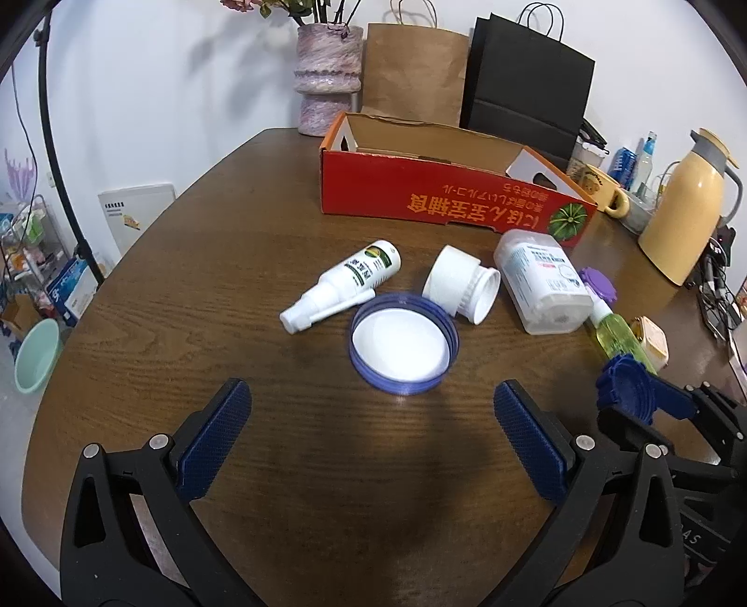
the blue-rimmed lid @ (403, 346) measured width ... 2.7 in.
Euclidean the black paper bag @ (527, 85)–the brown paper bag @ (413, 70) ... 8.9 in.
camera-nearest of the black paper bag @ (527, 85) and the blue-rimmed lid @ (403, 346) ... The blue-rimmed lid.
